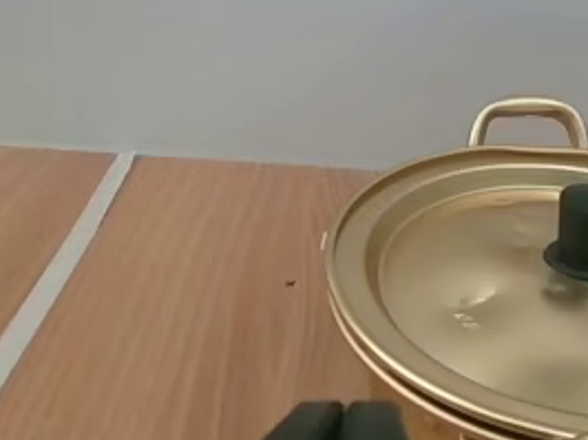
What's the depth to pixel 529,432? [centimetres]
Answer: Roughly 21.1 cm.
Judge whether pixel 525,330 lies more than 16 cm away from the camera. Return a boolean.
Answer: True
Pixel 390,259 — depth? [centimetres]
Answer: Roughly 28.7 cm.
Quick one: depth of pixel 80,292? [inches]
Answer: Roughly 15.4 in.
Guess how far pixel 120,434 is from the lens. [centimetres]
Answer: Roughly 31.5 cm.
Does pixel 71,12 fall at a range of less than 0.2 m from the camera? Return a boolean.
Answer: False
